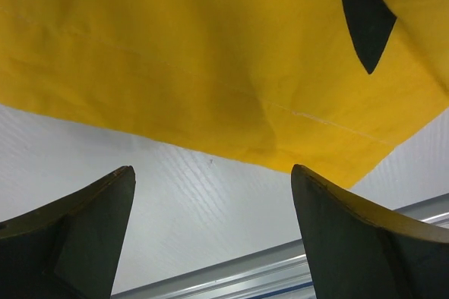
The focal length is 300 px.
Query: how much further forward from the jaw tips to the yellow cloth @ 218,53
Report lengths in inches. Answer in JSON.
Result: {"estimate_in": 1}
